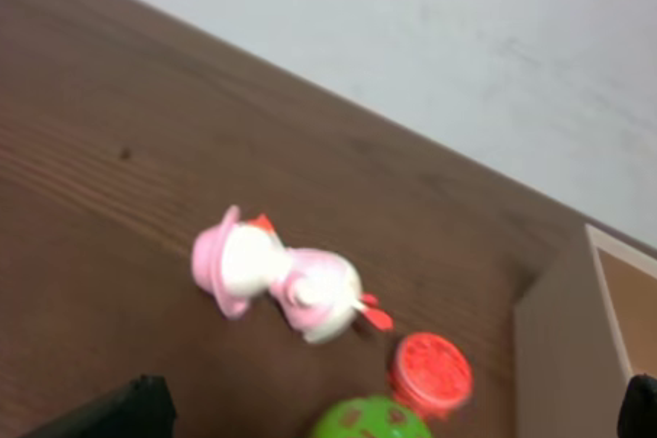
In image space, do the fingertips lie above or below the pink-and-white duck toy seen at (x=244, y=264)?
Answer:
below
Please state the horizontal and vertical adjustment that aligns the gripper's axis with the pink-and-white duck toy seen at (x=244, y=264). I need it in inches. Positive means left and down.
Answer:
[3.3, 2.5]
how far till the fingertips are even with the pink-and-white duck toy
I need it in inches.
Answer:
6.6
